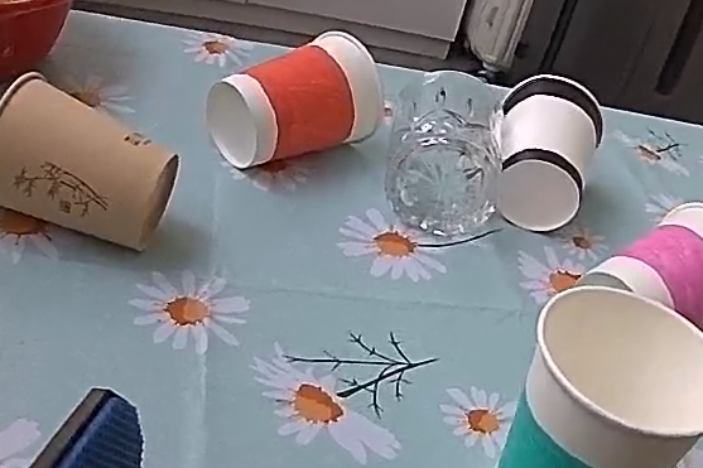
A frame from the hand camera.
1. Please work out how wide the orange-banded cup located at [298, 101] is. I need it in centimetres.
Probably around 6.4 centimetres.
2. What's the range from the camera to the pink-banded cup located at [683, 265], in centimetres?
39.4 centimetres or so.
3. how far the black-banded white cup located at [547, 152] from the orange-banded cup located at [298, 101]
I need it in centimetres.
About 15.3 centimetres.
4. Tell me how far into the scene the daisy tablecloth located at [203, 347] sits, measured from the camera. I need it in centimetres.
That's 33.0 centimetres.
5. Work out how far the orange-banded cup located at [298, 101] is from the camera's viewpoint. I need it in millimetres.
It's 451 millimetres away.
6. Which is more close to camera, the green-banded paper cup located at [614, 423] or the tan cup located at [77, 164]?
Should be the green-banded paper cup.
